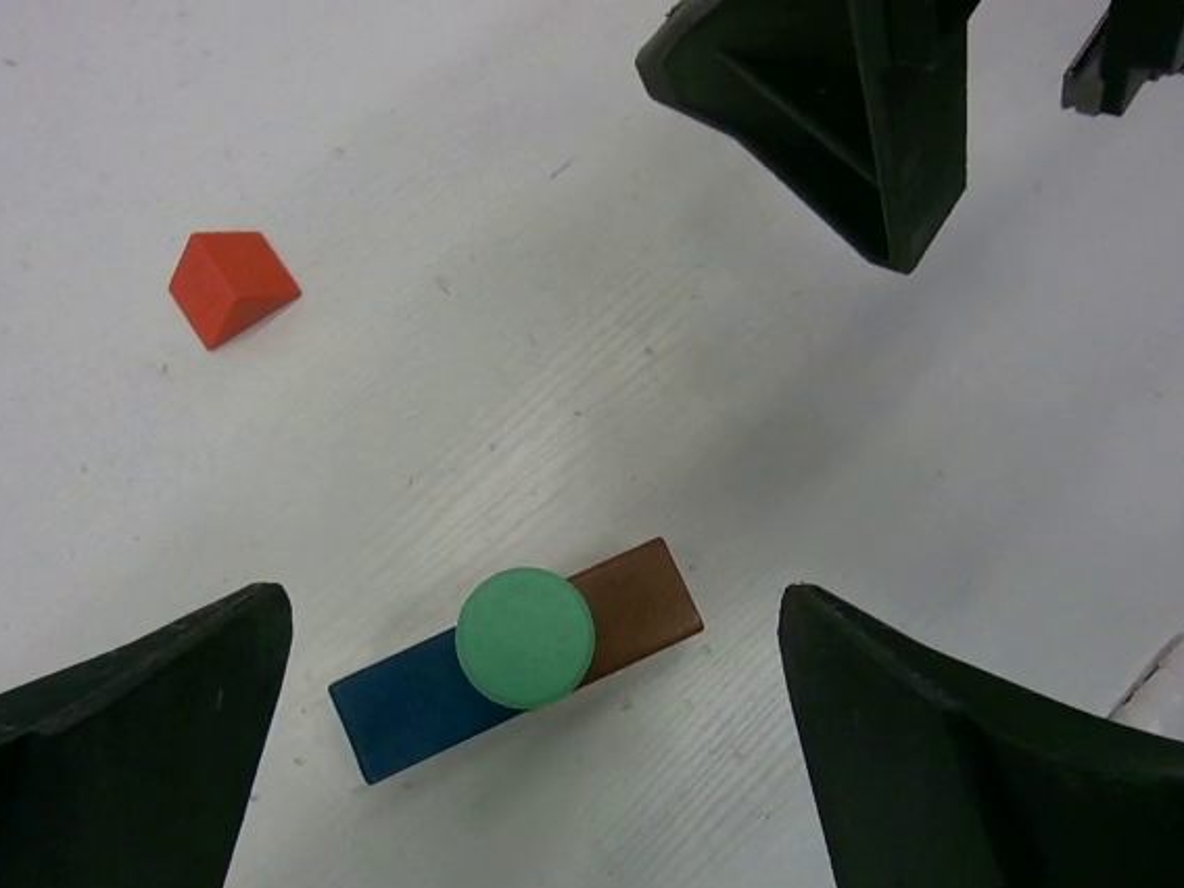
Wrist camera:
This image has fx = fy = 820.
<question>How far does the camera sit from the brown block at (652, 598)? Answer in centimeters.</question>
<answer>23.8cm</answer>
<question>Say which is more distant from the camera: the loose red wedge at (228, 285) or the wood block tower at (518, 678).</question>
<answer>the loose red wedge</answer>
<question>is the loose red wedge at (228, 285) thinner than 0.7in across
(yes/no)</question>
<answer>no</answer>
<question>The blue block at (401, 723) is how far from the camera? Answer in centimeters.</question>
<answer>22.9cm</answer>
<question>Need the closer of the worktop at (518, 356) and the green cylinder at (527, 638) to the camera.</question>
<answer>the green cylinder</answer>
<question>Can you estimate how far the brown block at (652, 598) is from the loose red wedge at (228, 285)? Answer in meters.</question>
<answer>0.177m</answer>
